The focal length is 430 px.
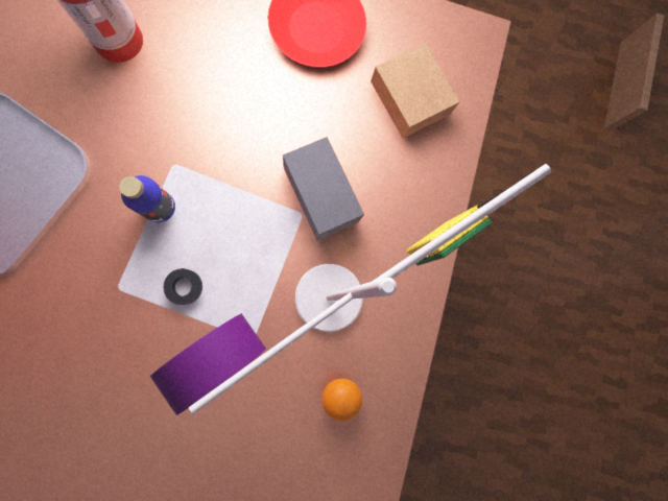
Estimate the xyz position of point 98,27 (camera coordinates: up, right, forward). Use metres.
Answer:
(0.358, -0.378, 0.690)

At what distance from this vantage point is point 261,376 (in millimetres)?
741

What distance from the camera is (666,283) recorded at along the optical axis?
1774 millimetres

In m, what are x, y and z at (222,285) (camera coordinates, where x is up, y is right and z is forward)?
(-0.061, -0.195, 0.754)

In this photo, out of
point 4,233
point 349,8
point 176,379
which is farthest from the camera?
point 349,8

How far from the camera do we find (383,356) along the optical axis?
763 mm

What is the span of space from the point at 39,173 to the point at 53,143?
0.059 meters

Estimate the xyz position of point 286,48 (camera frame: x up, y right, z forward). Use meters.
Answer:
(0.375, -0.088, 0.799)

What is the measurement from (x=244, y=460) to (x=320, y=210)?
439mm

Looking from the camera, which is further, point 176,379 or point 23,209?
point 23,209

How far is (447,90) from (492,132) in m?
1.128

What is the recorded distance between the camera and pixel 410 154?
814mm

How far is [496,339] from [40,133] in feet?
5.182

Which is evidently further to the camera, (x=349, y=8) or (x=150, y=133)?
(x=349, y=8)

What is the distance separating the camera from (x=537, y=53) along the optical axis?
1.853 metres

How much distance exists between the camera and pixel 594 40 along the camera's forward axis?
6.185ft

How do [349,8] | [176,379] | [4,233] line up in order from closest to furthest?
1. [176,379]
2. [4,233]
3. [349,8]

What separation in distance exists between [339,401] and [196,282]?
31.0cm

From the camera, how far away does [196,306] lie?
2.448 ft

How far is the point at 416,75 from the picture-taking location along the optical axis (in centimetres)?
77.6

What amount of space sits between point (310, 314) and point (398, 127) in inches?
15.11

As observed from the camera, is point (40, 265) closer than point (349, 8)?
Yes

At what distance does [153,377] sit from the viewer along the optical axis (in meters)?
0.428
